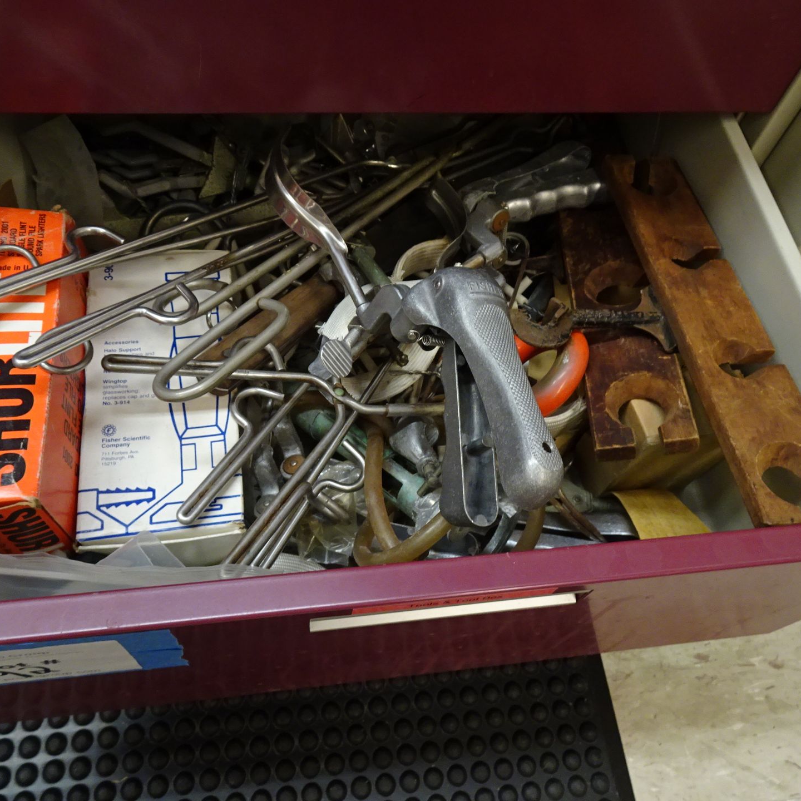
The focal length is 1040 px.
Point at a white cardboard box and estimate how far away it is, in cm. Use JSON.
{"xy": [151, 430], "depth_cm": 56.4}
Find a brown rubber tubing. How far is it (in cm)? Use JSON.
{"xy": [382, 520], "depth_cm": 55.2}
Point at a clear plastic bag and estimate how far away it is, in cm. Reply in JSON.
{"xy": [95, 577], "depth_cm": 48.0}
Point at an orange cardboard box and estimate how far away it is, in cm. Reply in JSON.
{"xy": [15, 401], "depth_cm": 51.1}
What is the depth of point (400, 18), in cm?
49.6
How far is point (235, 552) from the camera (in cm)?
54.6
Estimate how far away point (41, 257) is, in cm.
54.8
